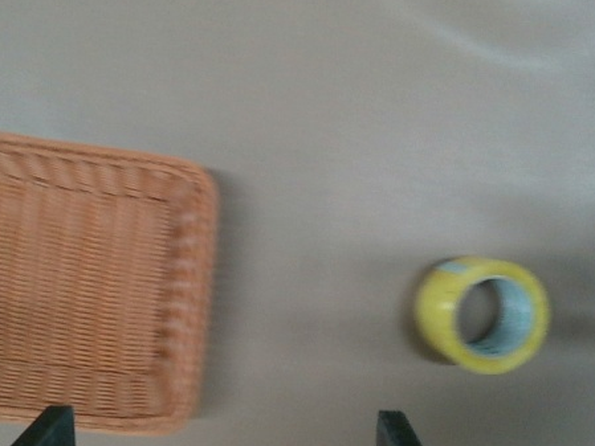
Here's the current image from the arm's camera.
Along the viewing direction, how far away is the brown basket at column 16, row 264? Report lengths in cm. About 47 centimetres
Please report the distance between the lens and the surface at column 378, row 5. Report lengths in cm. About 52 centimetres
what is distance between the brown basket at column 16, row 264 and the surface at column 418, row 395
Report lengths in cm. About 42 centimetres
Where along the depth axis is the surface at column 12, row 99, counting from the camera? Report lengths in cm. About 47 centimetres
I'd like to know the distance between the surface at column 378, row 5 and the surface at column 164, row 24. Report lengths in cm. About 21 centimetres
